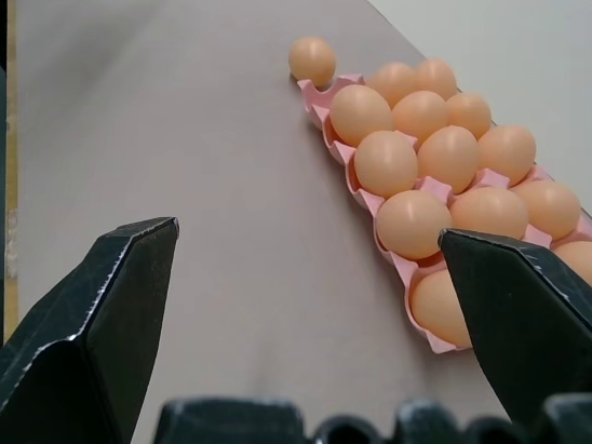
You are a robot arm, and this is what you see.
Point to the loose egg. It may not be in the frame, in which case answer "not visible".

(312, 59)

